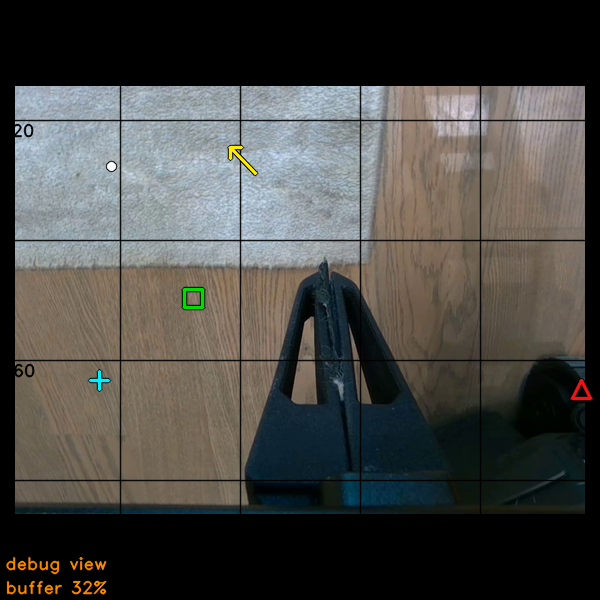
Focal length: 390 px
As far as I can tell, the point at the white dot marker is 43.2 centimeters from the camera.
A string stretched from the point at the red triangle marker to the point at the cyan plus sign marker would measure 63.9 centimeters.
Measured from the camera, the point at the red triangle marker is 43.9 centimeters away.
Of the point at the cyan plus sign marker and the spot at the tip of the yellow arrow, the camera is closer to the spot at the tip of the yellow arrow.
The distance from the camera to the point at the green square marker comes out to 50.6 centimeters.
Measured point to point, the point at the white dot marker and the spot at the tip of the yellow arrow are 13.9 centimeters apart.
